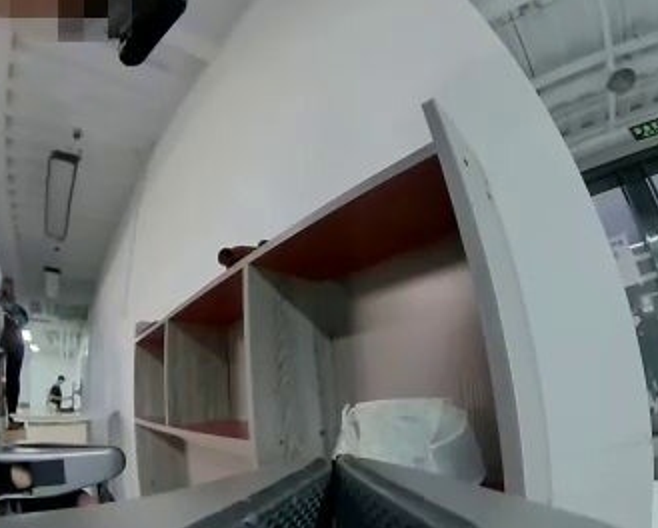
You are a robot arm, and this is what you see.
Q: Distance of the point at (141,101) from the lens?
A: 162 centimetres
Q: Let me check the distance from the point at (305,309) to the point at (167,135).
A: 180 centimetres
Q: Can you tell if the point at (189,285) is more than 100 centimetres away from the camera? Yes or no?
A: No
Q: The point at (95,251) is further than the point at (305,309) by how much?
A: 228 centimetres
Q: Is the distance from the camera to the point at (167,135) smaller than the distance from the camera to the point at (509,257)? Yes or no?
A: No
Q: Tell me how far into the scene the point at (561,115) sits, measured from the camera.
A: 186 centimetres
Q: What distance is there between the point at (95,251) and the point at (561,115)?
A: 429 centimetres
